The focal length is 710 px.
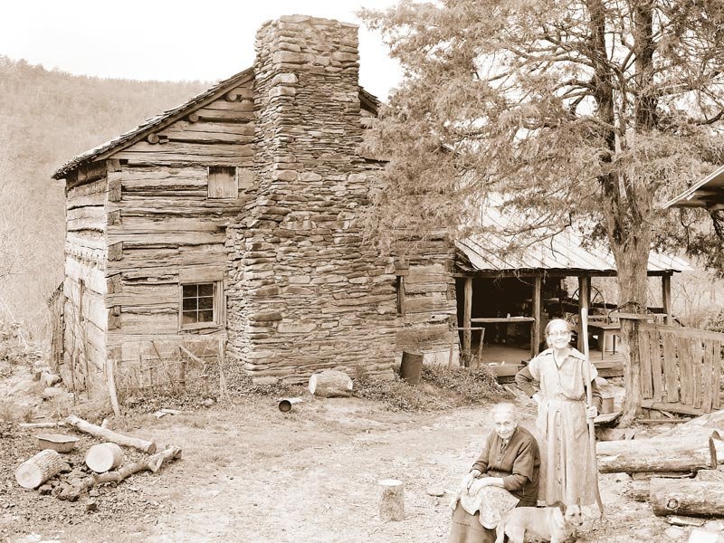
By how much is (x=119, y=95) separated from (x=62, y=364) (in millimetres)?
34478

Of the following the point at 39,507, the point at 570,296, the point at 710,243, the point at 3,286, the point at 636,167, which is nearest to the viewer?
the point at 39,507

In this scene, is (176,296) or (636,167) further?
(176,296)

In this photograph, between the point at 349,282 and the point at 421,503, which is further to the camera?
the point at 349,282

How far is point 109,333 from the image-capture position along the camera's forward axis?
14.1 m

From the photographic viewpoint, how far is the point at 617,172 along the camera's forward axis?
1062 centimetres

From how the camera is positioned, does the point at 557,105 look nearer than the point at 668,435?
No

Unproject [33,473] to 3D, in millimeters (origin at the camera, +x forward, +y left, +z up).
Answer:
(8060, 3712, -2283)

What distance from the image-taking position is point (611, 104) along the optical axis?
11.5m

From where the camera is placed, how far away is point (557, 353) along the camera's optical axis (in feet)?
19.5

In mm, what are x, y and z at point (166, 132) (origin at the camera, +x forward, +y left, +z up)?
(14505, 3976, 2834)

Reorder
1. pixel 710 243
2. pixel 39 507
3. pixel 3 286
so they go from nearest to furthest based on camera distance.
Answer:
pixel 39 507
pixel 710 243
pixel 3 286

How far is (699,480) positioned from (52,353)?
1759 centimetres

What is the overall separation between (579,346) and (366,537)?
12.8 meters

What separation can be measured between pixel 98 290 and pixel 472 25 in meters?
9.27

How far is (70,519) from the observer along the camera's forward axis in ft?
24.5

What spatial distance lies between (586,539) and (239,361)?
30.3 ft

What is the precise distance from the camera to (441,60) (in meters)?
11.8

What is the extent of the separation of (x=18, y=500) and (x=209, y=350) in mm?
7139

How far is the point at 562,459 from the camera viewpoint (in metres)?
5.90

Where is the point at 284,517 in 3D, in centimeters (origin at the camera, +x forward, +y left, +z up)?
(786, 86, -273)

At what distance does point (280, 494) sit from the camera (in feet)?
28.2

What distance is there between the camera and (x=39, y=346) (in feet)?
81.2
